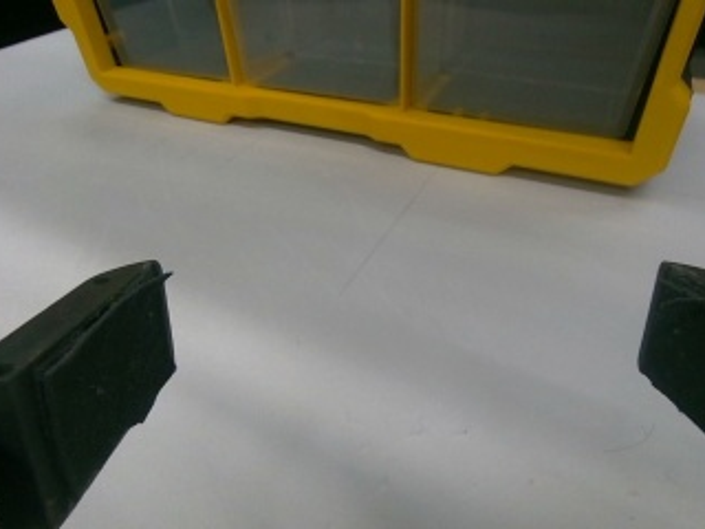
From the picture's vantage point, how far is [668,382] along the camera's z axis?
0.270 feet

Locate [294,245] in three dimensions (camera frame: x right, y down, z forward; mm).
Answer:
(-27, -9, 228)

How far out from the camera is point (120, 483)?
0.14 metres

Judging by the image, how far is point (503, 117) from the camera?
0.25 m

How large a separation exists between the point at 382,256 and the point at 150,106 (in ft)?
0.84

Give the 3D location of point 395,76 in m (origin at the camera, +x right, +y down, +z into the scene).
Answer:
(0.024, -0.106, 0.267)

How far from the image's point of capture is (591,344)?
17.3cm

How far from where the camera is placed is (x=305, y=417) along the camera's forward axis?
0.16 m

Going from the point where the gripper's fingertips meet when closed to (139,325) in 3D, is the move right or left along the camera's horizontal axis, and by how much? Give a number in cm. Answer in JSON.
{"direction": "left", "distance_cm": 4.7}

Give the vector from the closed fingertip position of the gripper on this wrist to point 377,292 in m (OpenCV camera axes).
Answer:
(-0.001, 0.005, 0.089)

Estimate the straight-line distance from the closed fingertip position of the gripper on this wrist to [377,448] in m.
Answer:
0.06

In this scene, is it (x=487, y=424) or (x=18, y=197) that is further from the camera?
(x=18, y=197)

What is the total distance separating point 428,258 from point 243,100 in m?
0.18

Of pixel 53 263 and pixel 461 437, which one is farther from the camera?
pixel 53 263

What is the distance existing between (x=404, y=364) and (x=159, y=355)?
0.10 meters

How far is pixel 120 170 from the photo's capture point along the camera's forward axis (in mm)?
294

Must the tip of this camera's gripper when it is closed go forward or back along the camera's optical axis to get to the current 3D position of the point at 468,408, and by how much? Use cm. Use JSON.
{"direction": "forward", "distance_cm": 4.4}

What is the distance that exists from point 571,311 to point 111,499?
0.557 feet

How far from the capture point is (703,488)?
132 millimetres

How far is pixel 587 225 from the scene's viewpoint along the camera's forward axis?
0.743 ft

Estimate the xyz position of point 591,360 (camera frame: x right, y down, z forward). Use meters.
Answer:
(0.085, 0.034, 0.167)

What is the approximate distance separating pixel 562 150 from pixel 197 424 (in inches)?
8.15

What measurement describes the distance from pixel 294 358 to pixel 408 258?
7.2cm

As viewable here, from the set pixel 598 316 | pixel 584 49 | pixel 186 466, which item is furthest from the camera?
pixel 584 49

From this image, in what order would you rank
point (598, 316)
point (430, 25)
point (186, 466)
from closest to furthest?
1. point (186, 466)
2. point (598, 316)
3. point (430, 25)

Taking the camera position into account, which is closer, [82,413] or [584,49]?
[82,413]

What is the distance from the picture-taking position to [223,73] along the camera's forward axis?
1.066 feet
